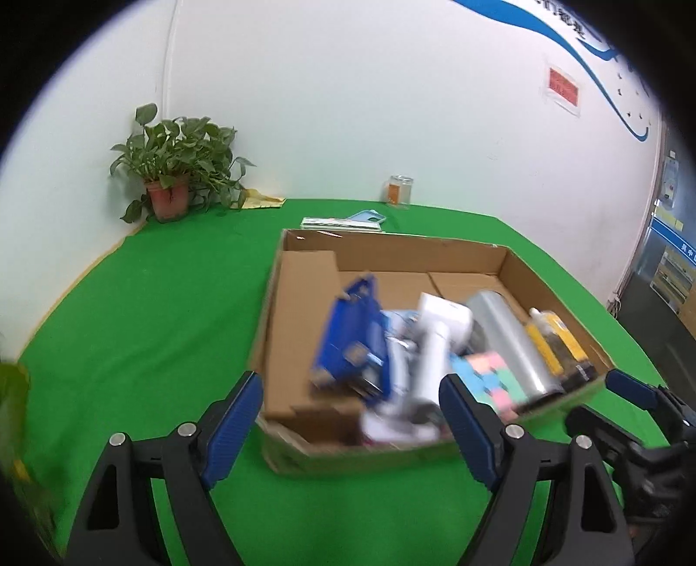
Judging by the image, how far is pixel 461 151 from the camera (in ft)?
2.732

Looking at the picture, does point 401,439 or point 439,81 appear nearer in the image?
point 401,439

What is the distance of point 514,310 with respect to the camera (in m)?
0.436

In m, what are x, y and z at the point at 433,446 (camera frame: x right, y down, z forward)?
(0.064, 0.111, 0.176)

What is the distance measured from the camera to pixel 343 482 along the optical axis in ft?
0.672

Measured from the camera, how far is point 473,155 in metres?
0.843

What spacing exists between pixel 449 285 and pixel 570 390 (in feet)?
0.998

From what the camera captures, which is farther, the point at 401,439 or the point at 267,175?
the point at 267,175

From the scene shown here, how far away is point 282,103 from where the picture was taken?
0.683 meters

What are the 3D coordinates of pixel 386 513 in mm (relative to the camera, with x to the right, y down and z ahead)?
(33, 189, 181)

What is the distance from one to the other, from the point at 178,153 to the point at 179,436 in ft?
2.469

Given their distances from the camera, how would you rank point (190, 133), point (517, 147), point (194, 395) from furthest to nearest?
1. point (517, 147)
2. point (190, 133)
3. point (194, 395)

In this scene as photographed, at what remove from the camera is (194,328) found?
337 millimetres

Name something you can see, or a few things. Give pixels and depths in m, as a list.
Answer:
- cardboard box [300, 279]: 0.332 m

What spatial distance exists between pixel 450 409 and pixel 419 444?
0.304 feet

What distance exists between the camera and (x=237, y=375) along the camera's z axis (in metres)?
0.285

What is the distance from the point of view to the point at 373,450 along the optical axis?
164 mm

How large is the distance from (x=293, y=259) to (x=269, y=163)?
2.076 feet
